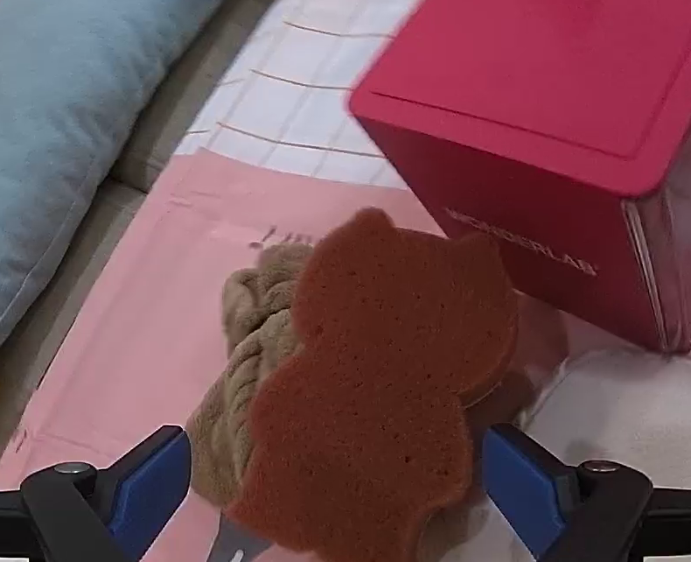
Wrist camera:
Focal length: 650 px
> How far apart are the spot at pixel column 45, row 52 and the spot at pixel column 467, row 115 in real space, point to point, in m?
0.475
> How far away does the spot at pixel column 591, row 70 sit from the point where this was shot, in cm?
17.1
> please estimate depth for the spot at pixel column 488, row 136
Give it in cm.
18.0
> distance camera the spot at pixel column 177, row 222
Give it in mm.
443
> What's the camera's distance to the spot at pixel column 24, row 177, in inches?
18.7
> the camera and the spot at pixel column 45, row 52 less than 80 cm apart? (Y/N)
Y
